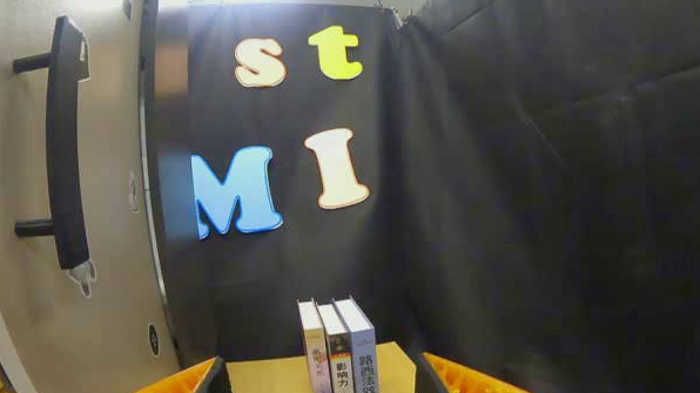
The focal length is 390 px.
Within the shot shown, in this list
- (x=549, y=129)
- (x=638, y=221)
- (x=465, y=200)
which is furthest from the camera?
(x=465, y=200)

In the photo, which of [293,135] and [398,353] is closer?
[398,353]

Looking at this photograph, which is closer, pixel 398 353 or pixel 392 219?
pixel 398 353

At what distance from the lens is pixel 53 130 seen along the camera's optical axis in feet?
0.411

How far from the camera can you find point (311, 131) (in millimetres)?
1191

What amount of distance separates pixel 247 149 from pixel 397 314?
750mm

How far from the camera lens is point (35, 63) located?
127 mm

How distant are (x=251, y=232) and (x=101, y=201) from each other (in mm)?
835

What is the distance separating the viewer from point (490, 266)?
0.880 meters

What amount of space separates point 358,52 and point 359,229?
2.420 feet

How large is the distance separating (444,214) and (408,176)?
185 millimetres

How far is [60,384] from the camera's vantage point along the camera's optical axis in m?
0.134

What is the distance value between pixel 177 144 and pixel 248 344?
74.9 centimetres

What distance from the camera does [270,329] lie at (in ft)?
3.395

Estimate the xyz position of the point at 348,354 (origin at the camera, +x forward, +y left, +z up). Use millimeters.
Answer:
(512, -2, -267)

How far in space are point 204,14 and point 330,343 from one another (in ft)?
4.347

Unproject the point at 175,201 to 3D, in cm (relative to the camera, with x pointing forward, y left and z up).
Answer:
(52.2, 26.2, -0.8)

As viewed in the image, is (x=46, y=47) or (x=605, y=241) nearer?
(x=46, y=47)

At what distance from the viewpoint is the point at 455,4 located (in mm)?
973

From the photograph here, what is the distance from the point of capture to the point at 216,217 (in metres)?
1.074

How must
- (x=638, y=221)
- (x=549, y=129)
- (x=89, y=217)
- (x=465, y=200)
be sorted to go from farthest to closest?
(x=465, y=200) > (x=549, y=129) > (x=638, y=221) > (x=89, y=217)

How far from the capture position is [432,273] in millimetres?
1034

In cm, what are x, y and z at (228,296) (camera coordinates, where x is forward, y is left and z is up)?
(103.5, 35.6, -33.8)
